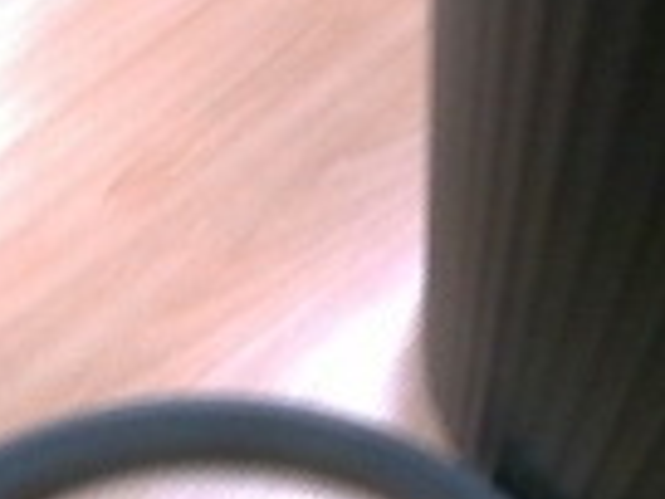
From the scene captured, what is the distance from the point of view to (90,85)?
0.42m

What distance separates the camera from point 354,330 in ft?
1.17

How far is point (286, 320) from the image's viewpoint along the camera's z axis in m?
0.36

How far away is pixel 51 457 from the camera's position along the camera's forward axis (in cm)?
31.7

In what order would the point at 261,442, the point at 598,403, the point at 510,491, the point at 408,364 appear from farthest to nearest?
1. the point at 408,364
2. the point at 261,442
3. the point at 510,491
4. the point at 598,403

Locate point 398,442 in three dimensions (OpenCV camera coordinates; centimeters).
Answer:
(2.0, 5.7, 31.1)

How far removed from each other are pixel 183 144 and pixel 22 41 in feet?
0.30

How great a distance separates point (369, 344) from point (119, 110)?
5.66 inches

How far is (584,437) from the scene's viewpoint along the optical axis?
243mm

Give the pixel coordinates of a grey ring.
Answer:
(295, 437)

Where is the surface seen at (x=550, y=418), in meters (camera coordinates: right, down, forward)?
(0.052, 0.040, 0.250)

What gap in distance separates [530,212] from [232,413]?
0.14 metres

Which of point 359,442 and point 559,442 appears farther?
point 359,442

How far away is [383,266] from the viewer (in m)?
0.37

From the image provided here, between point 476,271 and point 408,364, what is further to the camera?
point 408,364

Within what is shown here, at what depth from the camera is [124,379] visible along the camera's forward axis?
345 millimetres

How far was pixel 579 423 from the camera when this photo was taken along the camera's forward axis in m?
0.24

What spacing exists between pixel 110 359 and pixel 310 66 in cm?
15.2
